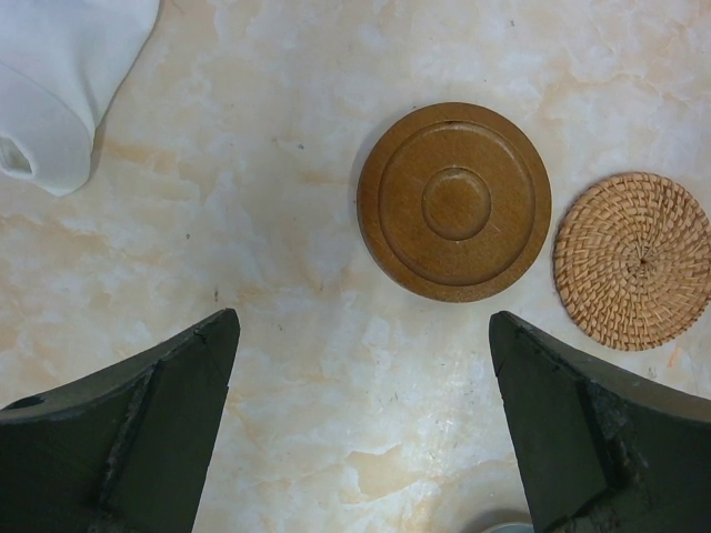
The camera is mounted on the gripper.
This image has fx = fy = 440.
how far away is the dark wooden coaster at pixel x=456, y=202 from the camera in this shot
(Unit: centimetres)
24 centimetres or so.

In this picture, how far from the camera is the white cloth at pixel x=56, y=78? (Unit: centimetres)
Roughly 20 centimetres.

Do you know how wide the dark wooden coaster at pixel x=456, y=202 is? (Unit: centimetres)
Best guess: 11 centimetres.

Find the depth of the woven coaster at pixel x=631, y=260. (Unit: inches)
10 inches from the camera.

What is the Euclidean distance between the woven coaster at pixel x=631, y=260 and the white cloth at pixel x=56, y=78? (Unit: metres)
0.32 metres

